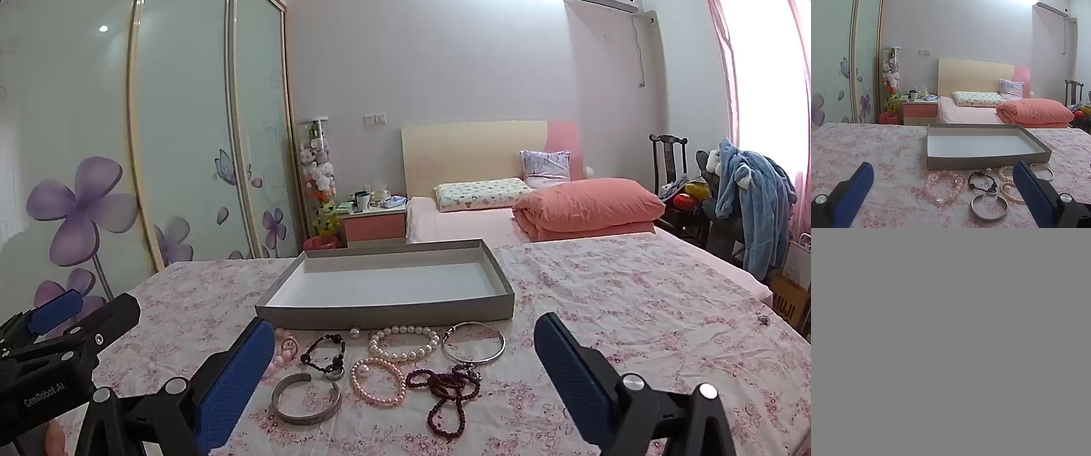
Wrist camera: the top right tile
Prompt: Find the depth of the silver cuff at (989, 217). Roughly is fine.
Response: The silver cuff at (989, 217) sits about 23 centimetres away.

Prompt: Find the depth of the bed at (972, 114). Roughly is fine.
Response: The bed at (972, 114) sits about 181 centimetres away.

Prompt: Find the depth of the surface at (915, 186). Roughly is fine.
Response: The surface at (915, 186) sits about 30 centimetres away.

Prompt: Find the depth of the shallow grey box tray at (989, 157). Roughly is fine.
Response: The shallow grey box tray at (989, 157) sits about 35 centimetres away.

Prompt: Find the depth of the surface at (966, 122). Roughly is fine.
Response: The surface at (966, 122) sits about 155 centimetres away.

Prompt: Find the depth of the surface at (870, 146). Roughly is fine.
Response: The surface at (870, 146) sits about 42 centimetres away.

